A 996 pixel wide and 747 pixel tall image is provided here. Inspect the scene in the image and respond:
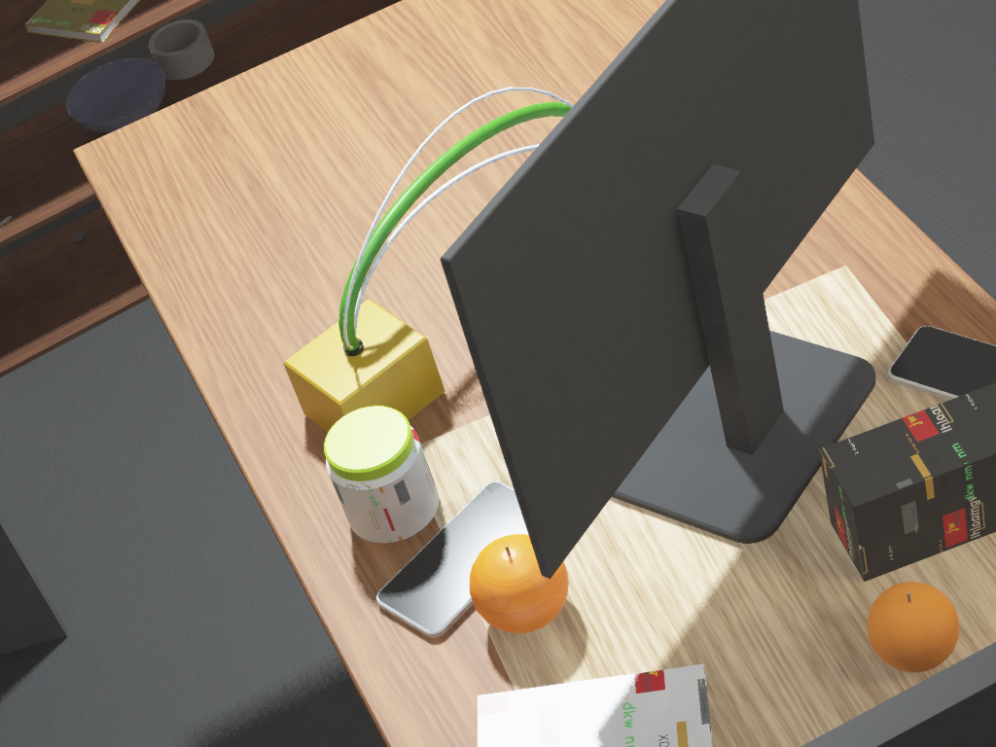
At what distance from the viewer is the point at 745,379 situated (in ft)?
5.56

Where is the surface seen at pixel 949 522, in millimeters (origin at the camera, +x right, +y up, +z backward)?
(353, -117, -1623)

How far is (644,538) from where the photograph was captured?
5.651ft

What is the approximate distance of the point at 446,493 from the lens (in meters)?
1.81

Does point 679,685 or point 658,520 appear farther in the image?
point 658,520

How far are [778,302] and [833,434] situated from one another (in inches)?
7.18

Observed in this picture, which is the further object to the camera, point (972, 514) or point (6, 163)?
point (6, 163)

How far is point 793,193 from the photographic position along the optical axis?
5.688 ft

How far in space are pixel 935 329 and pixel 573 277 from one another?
46.2 centimetres

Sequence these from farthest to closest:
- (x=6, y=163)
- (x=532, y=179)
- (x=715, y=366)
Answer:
(x=6, y=163) > (x=715, y=366) > (x=532, y=179)

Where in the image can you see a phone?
(449, 563)

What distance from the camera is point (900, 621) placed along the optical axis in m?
1.53

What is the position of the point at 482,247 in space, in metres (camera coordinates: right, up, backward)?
(-0.010, 0.083, -1.373)

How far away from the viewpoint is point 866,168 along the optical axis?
315.6cm

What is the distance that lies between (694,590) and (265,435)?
0.46m

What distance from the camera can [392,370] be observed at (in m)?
1.83

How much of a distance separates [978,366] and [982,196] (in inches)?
53.25

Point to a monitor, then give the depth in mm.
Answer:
(670, 276), 1598 mm

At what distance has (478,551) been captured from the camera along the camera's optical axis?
5.713 feet
